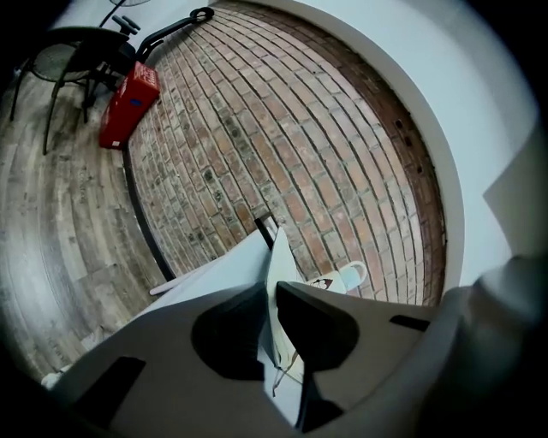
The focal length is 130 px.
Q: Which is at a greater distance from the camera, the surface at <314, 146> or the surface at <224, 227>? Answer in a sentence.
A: It's the surface at <224, 227>.
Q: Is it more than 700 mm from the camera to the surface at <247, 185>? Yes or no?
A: no
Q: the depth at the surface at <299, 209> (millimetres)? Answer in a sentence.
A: That's 423 mm.
